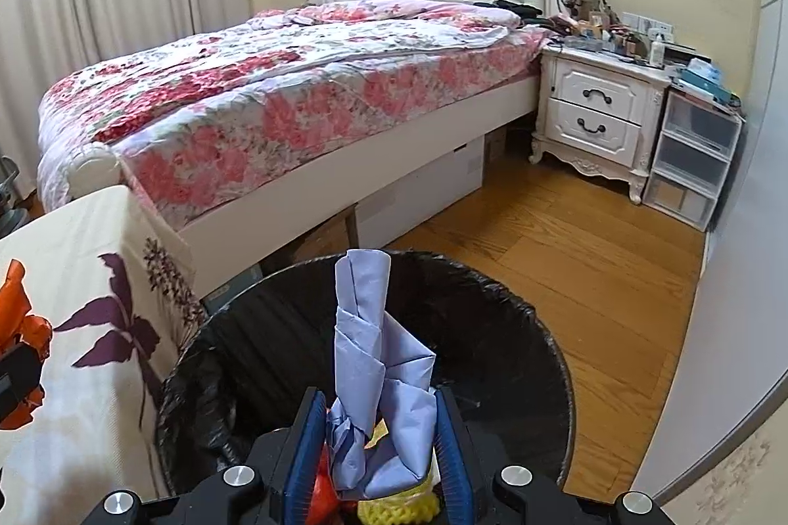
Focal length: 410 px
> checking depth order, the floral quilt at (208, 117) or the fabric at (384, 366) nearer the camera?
fabric
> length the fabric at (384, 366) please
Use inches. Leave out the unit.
2.8
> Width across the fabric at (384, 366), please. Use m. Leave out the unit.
0.029
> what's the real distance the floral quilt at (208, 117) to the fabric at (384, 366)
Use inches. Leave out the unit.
26.8
